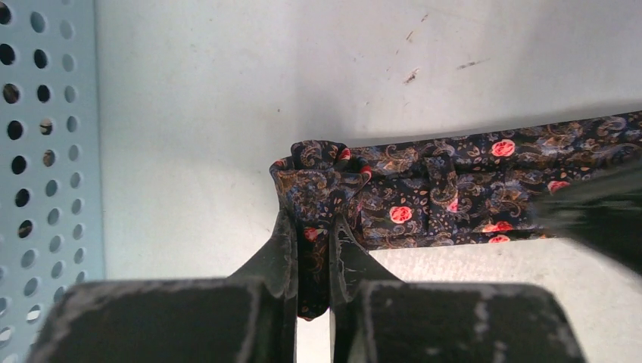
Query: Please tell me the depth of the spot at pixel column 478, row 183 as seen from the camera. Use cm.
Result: approximately 17.8 cm
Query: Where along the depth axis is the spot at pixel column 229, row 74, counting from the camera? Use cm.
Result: approximately 17.9 cm
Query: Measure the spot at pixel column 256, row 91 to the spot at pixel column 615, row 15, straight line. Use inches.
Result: approximately 7.4 in
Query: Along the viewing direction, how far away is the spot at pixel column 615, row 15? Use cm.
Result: approximately 16.4 cm
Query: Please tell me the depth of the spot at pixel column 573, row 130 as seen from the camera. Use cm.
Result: approximately 17.2 cm
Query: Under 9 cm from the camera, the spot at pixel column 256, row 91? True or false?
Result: false
